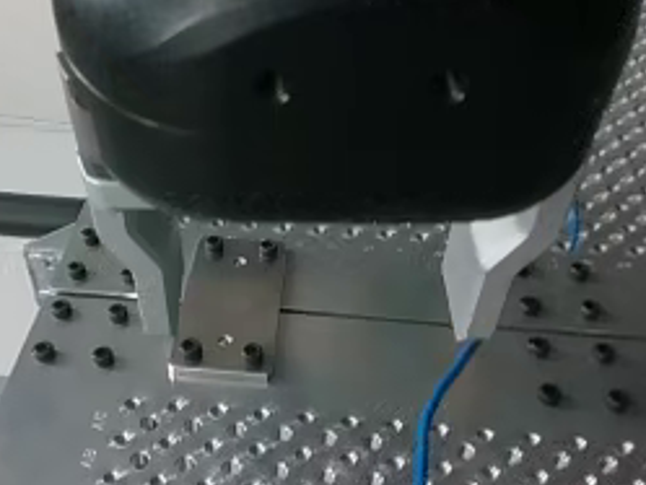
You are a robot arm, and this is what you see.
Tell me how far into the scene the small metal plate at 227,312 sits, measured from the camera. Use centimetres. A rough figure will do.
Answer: 40
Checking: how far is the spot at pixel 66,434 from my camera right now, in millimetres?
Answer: 339
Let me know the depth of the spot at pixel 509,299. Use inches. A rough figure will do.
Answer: 17
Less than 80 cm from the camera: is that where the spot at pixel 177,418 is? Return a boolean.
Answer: True
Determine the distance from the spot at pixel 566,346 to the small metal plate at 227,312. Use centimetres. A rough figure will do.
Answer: 17
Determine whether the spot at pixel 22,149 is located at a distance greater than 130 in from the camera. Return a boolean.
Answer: False
